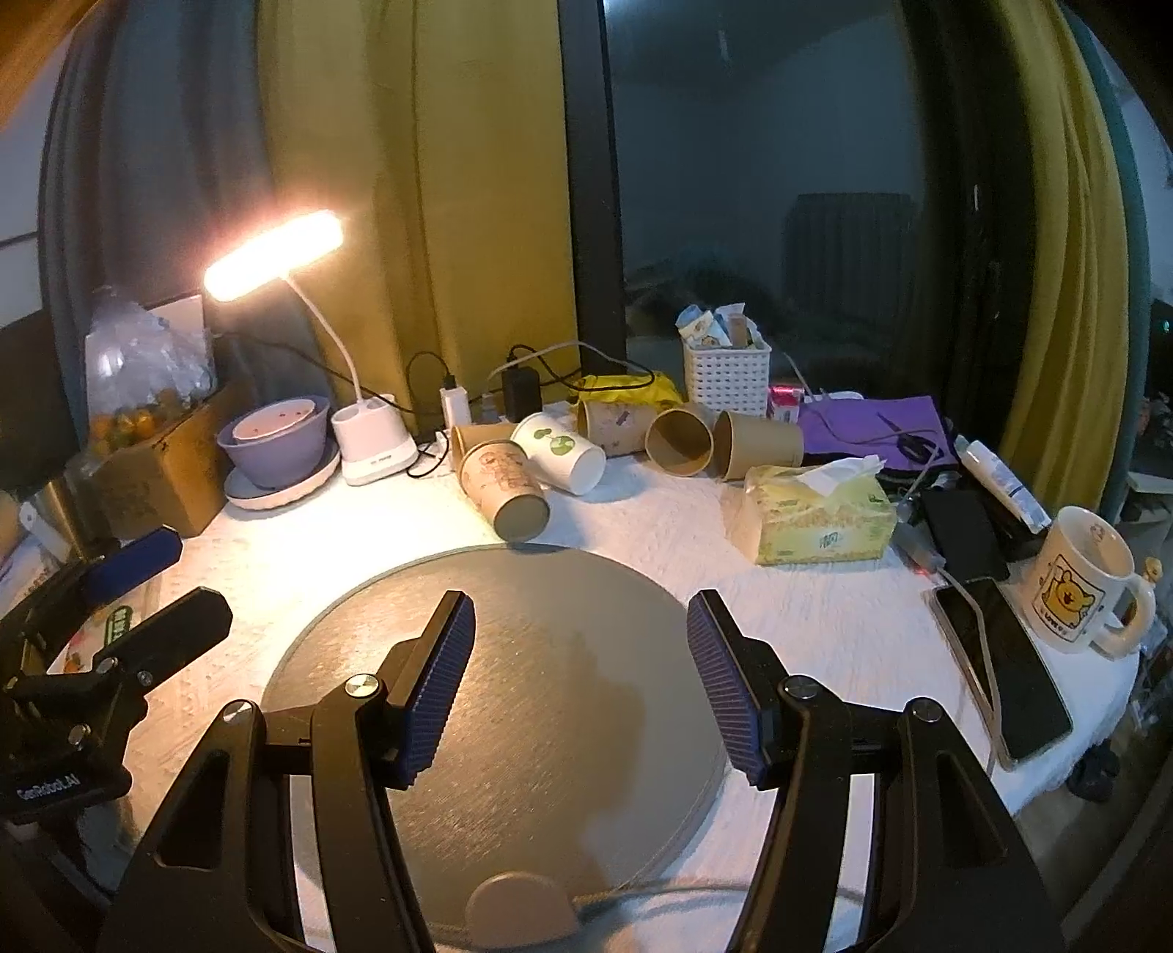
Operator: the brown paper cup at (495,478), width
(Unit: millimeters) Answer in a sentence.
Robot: The brown paper cup at (495,478) is approximately 56 millimeters in width.
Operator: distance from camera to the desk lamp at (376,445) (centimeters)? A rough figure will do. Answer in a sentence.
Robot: In camera coordinates, the desk lamp at (376,445) has a depth of 54 centimeters.
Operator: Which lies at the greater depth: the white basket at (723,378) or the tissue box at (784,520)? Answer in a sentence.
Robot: Ranking the white basket at (723,378) and the tissue box at (784,520) by depth, the farther comes out as the white basket.
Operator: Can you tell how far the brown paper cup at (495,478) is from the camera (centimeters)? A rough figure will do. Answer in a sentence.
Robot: The brown paper cup at (495,478) has a depth from the camera of 39 centimeters.
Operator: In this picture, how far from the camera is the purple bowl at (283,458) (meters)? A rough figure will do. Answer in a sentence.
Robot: From the lens, the purple bowl at (283,458) is about 0.45 meters away.
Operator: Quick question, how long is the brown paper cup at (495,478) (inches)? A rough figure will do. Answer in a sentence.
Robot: The physical length of the brown paper cup at (495,478) comes to roughly 4 inches.
